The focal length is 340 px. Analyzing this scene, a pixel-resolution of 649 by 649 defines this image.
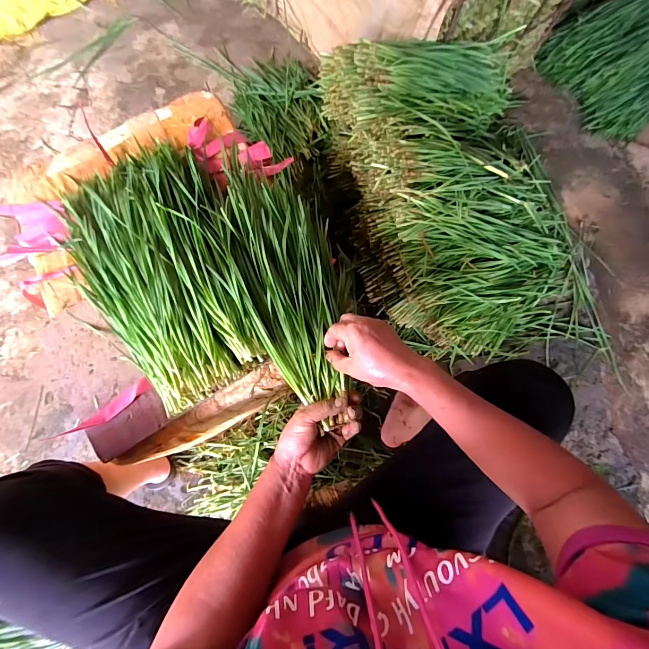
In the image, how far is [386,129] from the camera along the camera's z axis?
0.622 metres

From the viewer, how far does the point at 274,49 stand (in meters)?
1.064

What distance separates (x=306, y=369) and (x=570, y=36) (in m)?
1.319

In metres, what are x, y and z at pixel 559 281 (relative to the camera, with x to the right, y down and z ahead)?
(0.613, -0.113, 0.892)

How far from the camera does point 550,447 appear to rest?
0.341 meters

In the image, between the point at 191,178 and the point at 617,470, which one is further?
the point at 617,470

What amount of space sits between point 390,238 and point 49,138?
1.037 meters

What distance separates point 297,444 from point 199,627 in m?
0.178

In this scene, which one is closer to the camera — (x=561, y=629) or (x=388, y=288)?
(x=561, y=629)

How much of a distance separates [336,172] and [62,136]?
0.830 metres

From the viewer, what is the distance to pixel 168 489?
2.568 ft

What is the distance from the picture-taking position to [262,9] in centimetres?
106.4

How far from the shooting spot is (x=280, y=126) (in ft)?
2.979

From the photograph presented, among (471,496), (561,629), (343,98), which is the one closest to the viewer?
(561,629)

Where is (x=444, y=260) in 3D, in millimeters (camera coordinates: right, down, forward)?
(263, -140, 749)

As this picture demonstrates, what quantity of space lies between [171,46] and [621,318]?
1.530m

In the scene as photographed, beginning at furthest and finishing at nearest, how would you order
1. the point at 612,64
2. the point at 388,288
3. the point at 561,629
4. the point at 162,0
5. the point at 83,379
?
1. the point at 162,0
2. the point at 612,64
3. the point at 388,288
4. the point at 83,379
5. the point at 561,629

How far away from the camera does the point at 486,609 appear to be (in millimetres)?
223

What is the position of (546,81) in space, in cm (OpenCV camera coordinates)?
(70.7, -77.3, 108.8)

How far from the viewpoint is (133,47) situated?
41.16 inches

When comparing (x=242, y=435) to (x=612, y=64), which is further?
(x=612, y=64)

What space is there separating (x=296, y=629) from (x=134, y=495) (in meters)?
0.698

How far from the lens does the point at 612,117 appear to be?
3.349 ft
